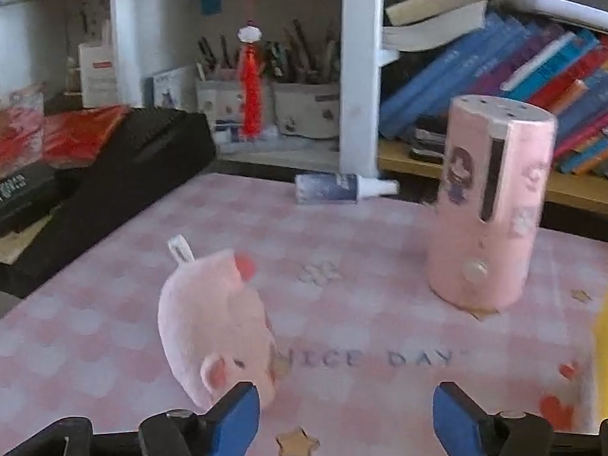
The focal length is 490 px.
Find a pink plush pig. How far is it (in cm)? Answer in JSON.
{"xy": [217, 339], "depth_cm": 27.5}
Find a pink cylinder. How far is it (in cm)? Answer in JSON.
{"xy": [499, 142], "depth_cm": 31.4}
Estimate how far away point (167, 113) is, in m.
0.633
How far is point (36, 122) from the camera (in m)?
0.612
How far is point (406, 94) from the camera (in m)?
0.590
